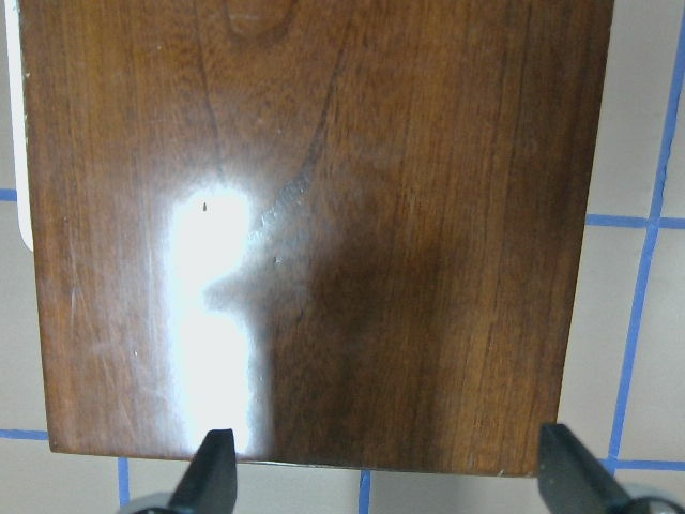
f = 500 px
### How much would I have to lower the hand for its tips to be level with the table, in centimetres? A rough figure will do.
The tips are 8 cm up.

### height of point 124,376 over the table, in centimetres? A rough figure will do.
Its height is 0 cm.

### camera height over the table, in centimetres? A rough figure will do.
The camera is at 23 cm.

